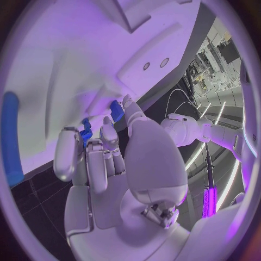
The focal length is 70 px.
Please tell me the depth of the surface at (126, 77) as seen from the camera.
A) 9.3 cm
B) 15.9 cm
A)
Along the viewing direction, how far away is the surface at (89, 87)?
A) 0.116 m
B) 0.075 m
B)
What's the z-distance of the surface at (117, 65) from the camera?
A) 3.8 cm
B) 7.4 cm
B)
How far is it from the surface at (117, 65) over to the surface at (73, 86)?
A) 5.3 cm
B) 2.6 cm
A)
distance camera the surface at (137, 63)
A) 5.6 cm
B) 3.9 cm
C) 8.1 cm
C)
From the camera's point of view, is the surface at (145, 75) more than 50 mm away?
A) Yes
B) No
A)
